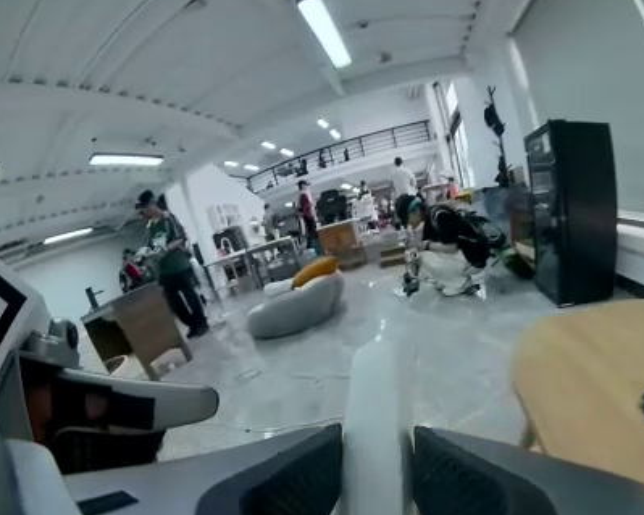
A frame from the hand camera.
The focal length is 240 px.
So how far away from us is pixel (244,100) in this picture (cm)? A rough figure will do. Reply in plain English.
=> Pixel (244,100) has a depth from the camera of 337 centimeters.
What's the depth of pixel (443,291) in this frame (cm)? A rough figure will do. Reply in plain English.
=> The range from the camera to pixel (443,291) is 170 centimeters.
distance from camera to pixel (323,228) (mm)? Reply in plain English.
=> The camera sees pixel (323,228) at a depth of 3811 millimeters.
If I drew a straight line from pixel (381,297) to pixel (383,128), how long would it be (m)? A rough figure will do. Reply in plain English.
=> Taking depth into account, pixel (381,297) and pixel (383,128) are 4.52 meters apart.
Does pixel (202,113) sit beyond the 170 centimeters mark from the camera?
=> Yes
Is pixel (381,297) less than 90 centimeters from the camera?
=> No
